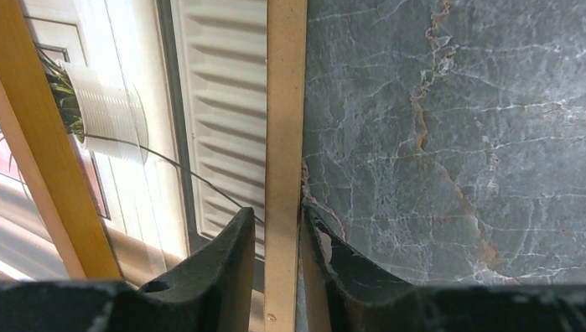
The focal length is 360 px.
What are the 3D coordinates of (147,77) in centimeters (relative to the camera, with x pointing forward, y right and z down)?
(14.8, -6.0, -3.7)

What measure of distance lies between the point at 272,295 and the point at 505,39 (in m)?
0.140

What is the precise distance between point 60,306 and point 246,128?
0.362ft

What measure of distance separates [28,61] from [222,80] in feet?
0.345

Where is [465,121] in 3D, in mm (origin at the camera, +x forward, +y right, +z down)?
(110, 52, -13)

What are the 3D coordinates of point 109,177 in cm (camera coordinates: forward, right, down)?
(18.9, -9.8, 0.6)

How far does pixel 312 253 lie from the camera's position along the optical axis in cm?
10.2

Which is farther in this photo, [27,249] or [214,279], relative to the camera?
[27,249]

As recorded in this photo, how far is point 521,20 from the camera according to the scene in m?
0.094

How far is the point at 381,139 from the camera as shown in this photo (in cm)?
12.3

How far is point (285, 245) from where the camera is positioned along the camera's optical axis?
0.514 ft

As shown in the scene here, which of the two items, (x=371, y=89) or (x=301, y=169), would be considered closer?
(x=371, y=89)

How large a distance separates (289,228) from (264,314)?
0.197 ft

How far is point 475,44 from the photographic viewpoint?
10.0 cm

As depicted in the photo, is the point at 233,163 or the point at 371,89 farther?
the point at 233,163

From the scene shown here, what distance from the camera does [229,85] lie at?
0.134 metres

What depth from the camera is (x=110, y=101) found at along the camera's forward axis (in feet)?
0.536

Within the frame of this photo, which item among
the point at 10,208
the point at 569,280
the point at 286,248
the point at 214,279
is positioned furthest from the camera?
the point at 10,208

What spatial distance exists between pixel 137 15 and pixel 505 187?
0.142 meters

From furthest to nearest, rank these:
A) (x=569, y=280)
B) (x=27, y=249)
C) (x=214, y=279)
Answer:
(x=27, y=249), (x=569, y=280), (x=214, y=279)

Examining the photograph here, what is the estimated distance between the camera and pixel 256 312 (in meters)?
0.187

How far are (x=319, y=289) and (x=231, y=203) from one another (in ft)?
0.279

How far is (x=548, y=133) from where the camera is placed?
10.2 centimetres
